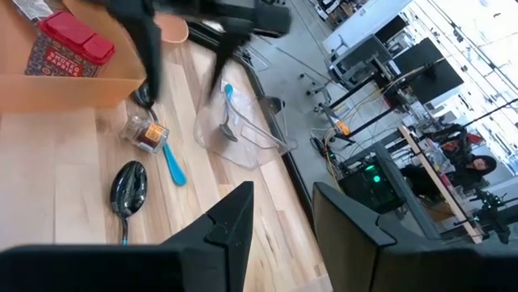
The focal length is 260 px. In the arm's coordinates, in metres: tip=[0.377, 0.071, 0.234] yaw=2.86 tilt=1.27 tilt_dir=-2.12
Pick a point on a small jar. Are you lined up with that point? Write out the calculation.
Small jar: at (147, 133)
Spot straight below the gripper: below the picture
Gap right in the picture: about -0.028 m
Gap up in the picture: about 0.209 m
Picture right, in the arm's axes = (cos(yaw), sin(yaw)) = (cos(2.86), sin(2.86)) = (-0.961, 0.278)
Picture up, in the arm's axes = (-sin(yaw), cos(yaw)) = (-0.278, -0.961)
Move = gap right * picture right + gap up * picture up = -0.028 * (-0.961, 0.278) + 0.209 * (-0.278, -0.961) = (-0.031, -0.209) m
Goal = tip + move = (0.377, 0.071) + (-0.031, -0.209) = (0.346, -0.138) m
Length of the move = sqrt((-0.031)^2 + (-0.209)^2) = 0.211 m
Lined up (within 0.02 m)? 0.211 >= 0.02, so no
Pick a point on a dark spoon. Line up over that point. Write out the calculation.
Dark spoon: at (128, 188)
Spot straight below the gripper: below the picture
Gap right in the picture: about -0.020 m
Gap up in the picture: about 0.123 m
Picture right, in the arm's axes = (cos(yaw), sin(yaw)) = (cos(2.86), sin(2.86)) = (-0.961, 0.278)
Picture up, in the arm's axes = (-sin(yaw), cos(yaw)) = (-0.278, -0.961)
Move = gap right * picture right + gap up * picture up = -0.020 * (-0.961, 0.278) + 0.123 * (-0.278, -0.961) = (-0.015, -0.124) m
Goal = tip + move = (0.377, 0.071) + (-0.015, -0.124) = (0.362, -0.053) m
Length of the move = sqrt((-0.015)^2 + (-0.124)^2) = 0.125 m
Lined up to begin with (within 0.02 m)? 0.125 >= 0.02, so no
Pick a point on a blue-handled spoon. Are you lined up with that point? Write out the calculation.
Blue-handled spoon: at (171, 165)
Spot straight below the gripper: below the picture
Gap right in the picture: about 0.026 m
Gap up in the picture: about 0.202 m
Picture right, in the arm's axes = (cos(yaw), sin(yaw)) = (cos(2.86), sin(2.86)) = (-0.961, 0.278)
Picture up, in the arm's axes = (-sin(yaw), cos(yaw)) = (-0.278, -0.961)
Move = gap right * picture right + gap up * picture up = 0.026 * (-0.961, 0.278) + 0.202 * (-0.278, -0.961) = (-0.081, -0.187) m
Goal = tip + move = (0.377, 0.071) + (-0.081, -0.187) = (0.296, -0.116) m
Length of the move = sqrt((-0.081)^2 + (-0.187)^2) = 0.204 m
Lined up (within 0.02 m)? 0.204 >= 0.02, so no
